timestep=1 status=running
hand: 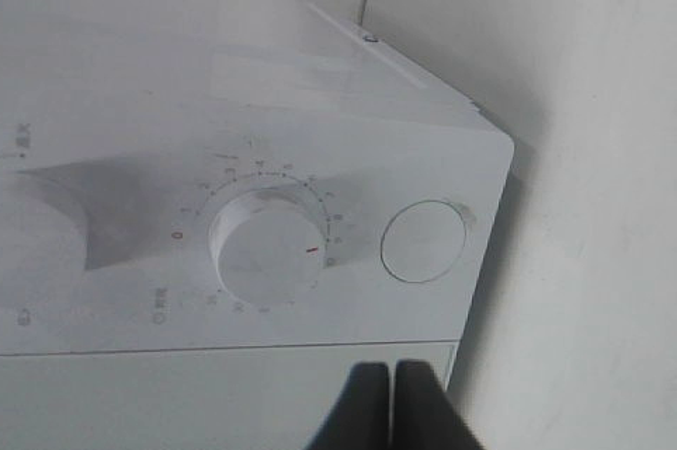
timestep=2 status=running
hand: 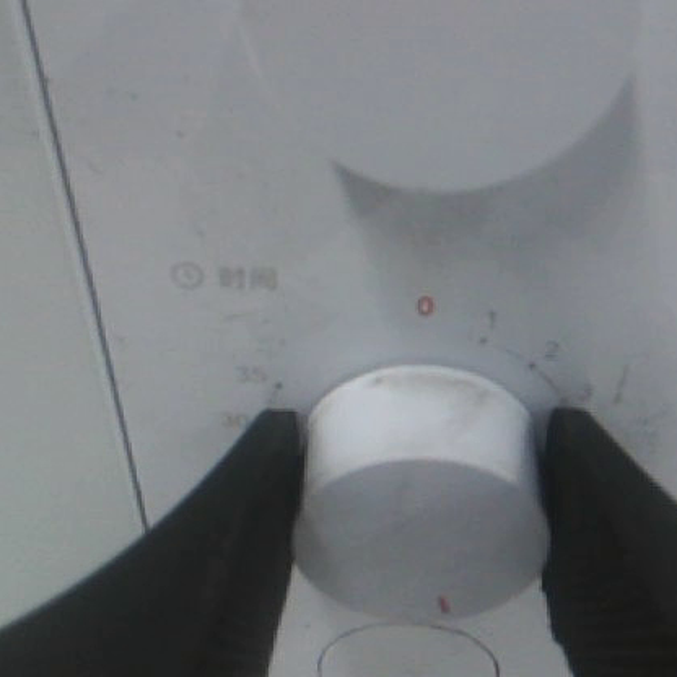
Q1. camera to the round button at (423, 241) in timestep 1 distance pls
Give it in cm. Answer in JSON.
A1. {"answer_cm": 26.9}

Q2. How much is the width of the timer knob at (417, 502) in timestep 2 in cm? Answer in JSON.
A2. {"answer_cm": 3.2}

